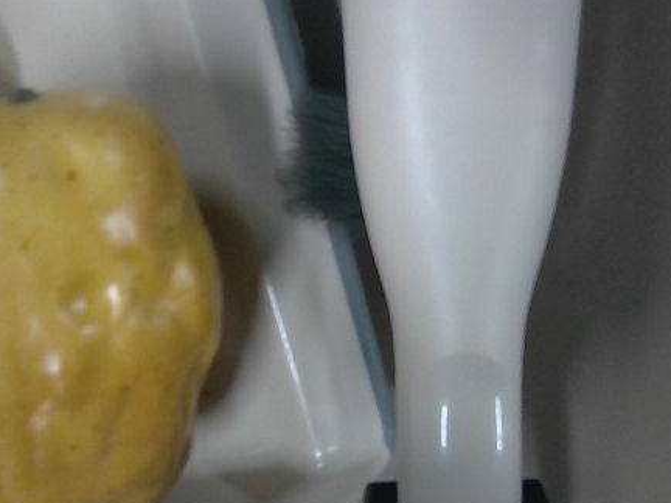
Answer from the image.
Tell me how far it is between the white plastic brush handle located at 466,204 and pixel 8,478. 118 mm
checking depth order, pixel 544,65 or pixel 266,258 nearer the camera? pixel 544,65
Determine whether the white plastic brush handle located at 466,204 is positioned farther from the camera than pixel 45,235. no
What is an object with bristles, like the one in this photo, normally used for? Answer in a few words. Scrubbing or cleaning things.
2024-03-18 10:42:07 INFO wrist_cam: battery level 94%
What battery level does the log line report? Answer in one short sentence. The log line reports a battery level of 94%.
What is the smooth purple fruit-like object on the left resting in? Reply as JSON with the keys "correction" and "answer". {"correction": "The object on the left is yellow and bumpy, not smooth and purple.", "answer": "a white tray or dish"}
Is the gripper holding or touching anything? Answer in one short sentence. It isn't clear from this view whether the gripper is holding or touching anything.
